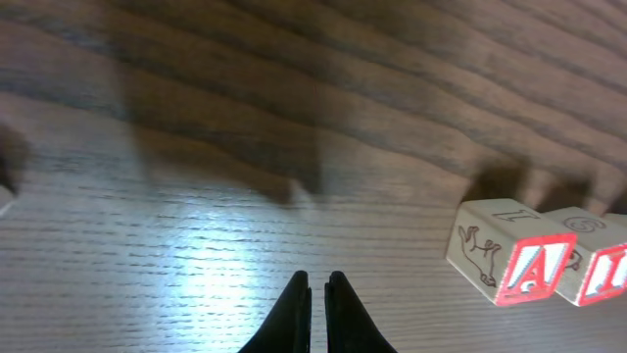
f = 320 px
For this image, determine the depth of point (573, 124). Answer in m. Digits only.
0.138
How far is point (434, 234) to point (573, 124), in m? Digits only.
0.078
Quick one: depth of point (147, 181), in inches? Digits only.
3.8
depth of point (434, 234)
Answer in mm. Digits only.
138
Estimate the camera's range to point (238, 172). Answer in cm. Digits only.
10.3
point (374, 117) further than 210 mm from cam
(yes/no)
No
